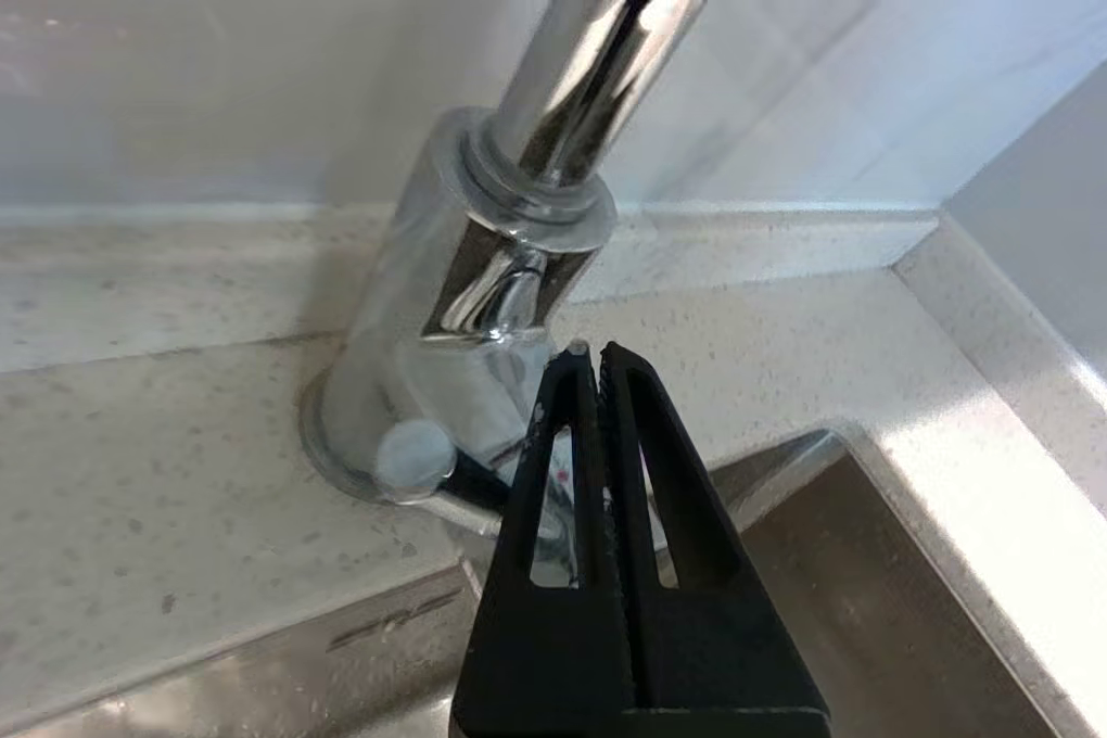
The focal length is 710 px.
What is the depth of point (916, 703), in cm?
37.3
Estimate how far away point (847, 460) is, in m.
0.390
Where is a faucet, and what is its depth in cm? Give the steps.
Position in the image: (420, 399)
Edges: (401, 199), (584, 270)
Apparent span = sqrt((584 - 401)^2 + (270 - 199)^2) = 196 px
Real span: about 4.9 cm
Depth = focal length * real span / apparent span = 710 * 4.9 / 196 = 17.8 cm
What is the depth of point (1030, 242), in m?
0.452
